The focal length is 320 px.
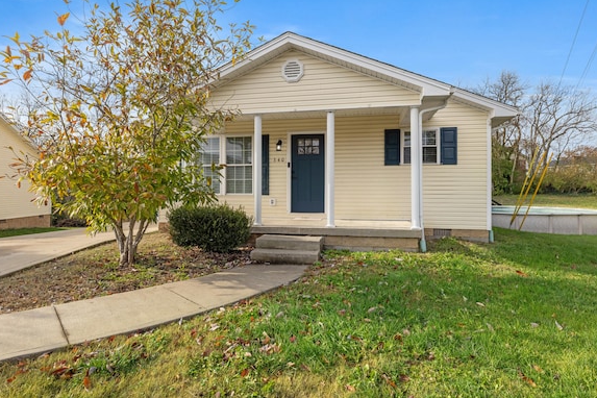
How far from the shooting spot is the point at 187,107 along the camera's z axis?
4704 mm

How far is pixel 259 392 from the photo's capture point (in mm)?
2090

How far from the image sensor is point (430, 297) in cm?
365

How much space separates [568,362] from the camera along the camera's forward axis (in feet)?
7.62

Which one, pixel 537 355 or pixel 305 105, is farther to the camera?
pixel 305 105

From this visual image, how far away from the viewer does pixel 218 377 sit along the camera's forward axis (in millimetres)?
2241

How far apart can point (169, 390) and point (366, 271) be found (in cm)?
315

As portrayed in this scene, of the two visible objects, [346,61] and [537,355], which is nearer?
[537,355]

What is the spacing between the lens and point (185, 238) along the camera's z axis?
19.7 feet

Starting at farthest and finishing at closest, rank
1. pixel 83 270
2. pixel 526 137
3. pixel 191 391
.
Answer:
pixel 526 137 → pixel 83 270 → pixel 191 391

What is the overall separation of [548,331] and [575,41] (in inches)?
418

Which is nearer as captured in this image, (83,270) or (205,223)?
(83,270)

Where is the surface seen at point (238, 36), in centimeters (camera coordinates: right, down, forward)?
(-105, -282, 552)

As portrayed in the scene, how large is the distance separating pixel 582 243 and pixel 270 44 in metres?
8.64

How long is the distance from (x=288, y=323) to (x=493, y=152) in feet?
64.2

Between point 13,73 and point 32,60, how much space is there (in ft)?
0.91

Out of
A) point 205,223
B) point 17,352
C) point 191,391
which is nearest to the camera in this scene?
point 191,391

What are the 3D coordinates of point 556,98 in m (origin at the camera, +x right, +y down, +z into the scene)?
(20.99, -8.18, 25.48)

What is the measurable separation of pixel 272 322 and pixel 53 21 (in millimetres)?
4532

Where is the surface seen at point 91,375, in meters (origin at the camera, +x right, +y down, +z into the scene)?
(-1.43, 1.22, 2.26)

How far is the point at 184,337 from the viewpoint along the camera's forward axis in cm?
278

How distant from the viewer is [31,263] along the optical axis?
5456mm

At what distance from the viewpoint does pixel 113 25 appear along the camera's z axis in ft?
15.0
